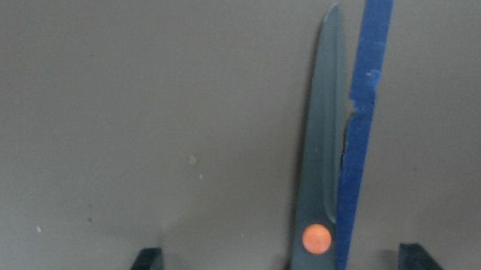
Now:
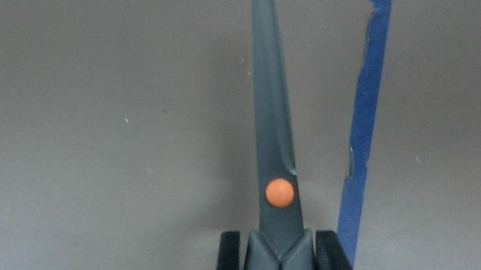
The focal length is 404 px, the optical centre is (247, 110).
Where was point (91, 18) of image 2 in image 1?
[4, 97]
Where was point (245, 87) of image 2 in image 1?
[196, 193]
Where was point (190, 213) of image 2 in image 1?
out of view
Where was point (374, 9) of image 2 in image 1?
[355, 109]
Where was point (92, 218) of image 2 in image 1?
out of view
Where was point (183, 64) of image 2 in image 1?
[119, 161]
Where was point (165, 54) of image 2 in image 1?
[97, 147]
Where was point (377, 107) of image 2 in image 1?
[353, 224]
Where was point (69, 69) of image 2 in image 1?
out of view
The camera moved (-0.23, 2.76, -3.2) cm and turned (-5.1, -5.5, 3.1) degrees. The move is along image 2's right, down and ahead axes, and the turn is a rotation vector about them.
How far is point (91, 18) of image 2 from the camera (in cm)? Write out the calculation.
In image 1: (4, 97)
Lens distortion: small
With the camera's turn undone = (4, 97) rotated by (5.1, 5.5, -3.1) degrees = (52, 74)
Disparity in y = 74 - 18 = 56 px
Pixels from centre = 74 - 110 = -36 px
Depth = (focal length * move down - pixels from centre * move ahead) / disparity = (404 * 2.76 - (-36) * (-3.2)) / 56 = (1115.04 - 115.2) / 56 = 999.84 / 56 = 17.9 cm
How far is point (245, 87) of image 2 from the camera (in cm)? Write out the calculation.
In image 1: (196, 193)
Lens distortion: small
With the camera's turn undone = (196, 193) rotated by (5.1, 5.5, -3.1) degrees = (239, 157)
Disparity in y = 157 - 87 = 70 px
Pixels from centre = 157 - 110 = 47 px
Depth = (focal length * move down - pixels from centre * move ahead) / disparity = (404 * 2.76 - 47 * (-3.2)) / 70 = (1115.04 - (-150.4)) / 70 = 1265.44 / 70 = 18.1 cm
